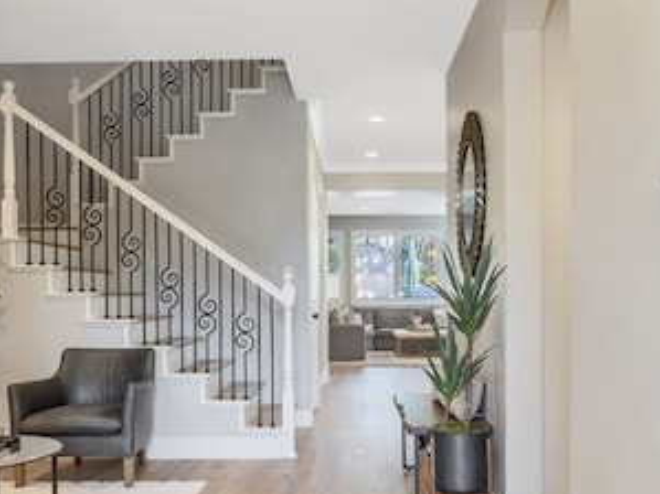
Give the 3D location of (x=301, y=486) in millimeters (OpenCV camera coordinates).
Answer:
(-181, 1518, 4284)

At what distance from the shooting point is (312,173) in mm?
7256

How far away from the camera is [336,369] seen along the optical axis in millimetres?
10829

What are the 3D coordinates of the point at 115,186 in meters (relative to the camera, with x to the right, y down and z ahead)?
(-1.85, -0.52, 5.96)

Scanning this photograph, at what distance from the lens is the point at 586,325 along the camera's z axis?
2.17 meters

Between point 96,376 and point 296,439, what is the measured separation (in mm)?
1783

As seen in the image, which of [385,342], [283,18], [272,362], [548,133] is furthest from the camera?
[385,342]

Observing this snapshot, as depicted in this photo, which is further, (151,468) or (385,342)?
(385,342)

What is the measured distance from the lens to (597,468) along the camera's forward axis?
2.05m

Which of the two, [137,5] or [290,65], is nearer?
[137,5]

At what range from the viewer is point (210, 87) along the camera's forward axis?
266 inches

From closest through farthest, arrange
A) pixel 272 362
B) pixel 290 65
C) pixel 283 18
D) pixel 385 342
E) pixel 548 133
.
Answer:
pixel 548 133 < pixel 283 18 < pixel 290 65 < pixel 272 362 < pixel 385 342

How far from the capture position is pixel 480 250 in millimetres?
3756

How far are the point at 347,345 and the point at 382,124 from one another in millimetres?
5365

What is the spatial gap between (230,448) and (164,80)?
373 cm

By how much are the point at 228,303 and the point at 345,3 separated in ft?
10.8

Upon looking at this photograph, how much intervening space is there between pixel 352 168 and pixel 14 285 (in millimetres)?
5885

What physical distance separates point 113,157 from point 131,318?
6.60 feet

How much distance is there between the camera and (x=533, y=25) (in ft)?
10.7

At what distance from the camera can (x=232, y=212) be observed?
21.5ft

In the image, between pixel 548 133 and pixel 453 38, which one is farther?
pixel 453 38

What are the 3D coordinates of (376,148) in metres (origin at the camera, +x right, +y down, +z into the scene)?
(0.58, -1.21, 8.59)

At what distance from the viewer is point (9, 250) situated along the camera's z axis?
5.18 m
